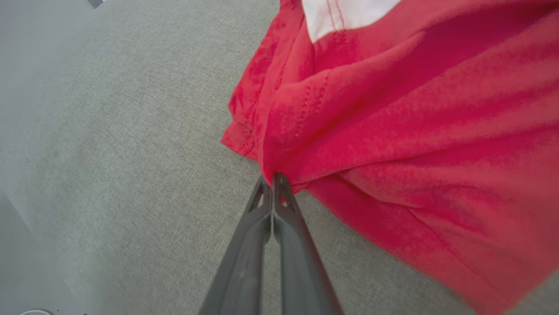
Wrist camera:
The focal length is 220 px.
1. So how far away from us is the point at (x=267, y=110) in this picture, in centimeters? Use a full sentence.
The distance between the lens and the point at (x=267, y=110) is 10.8 centimetres.
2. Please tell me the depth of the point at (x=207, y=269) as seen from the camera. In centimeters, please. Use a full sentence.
Looking through the camera, the point at (x=207, y=269) is about 12.9 centimetres away.
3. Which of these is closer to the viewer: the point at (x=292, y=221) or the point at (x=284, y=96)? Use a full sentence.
Between the point at (x=292, y=221) and the point at (x=284, y=96), the one closer to the camera is the point at (x=292, y=221).
